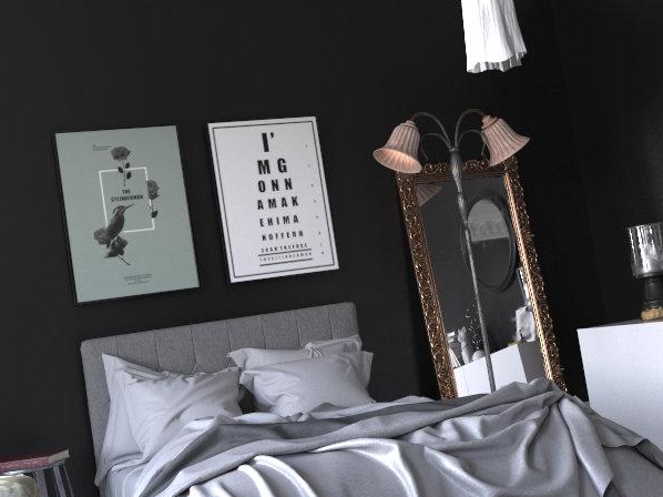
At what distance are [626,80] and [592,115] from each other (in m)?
0.46

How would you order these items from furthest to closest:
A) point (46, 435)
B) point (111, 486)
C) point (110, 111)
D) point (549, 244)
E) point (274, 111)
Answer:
point (549, 244)
point (274, 111)
point (110, 111)
point (46, 435)
point (111, 486)

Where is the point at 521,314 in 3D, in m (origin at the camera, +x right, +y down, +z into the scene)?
(1.35, 0.47, 6.99)

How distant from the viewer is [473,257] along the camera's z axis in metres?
6.28

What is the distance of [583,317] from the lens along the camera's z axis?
24.1 ft

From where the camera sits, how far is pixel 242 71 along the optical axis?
659cm

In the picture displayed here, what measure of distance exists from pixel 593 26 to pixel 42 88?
390 cm

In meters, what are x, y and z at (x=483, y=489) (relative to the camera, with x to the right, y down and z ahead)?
(0.57, 0.90, 3.67)

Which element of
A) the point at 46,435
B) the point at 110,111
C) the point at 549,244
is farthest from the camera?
the point at 549,244

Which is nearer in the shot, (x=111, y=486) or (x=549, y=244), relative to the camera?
(x=111, y=486)

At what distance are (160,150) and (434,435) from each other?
3.04m

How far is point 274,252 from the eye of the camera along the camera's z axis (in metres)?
6.45

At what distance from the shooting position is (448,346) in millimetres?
6720

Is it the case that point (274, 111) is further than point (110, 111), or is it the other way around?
point (274, 111)

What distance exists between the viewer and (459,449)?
151 inches

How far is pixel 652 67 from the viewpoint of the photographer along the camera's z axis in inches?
262

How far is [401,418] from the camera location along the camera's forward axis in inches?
166

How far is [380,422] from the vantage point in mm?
4180

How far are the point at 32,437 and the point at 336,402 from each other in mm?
1816

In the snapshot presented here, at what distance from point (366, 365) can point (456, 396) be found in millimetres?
866

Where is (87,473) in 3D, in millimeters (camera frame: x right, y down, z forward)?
(-1467, 1347, 5896)

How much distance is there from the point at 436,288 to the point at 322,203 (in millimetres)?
990
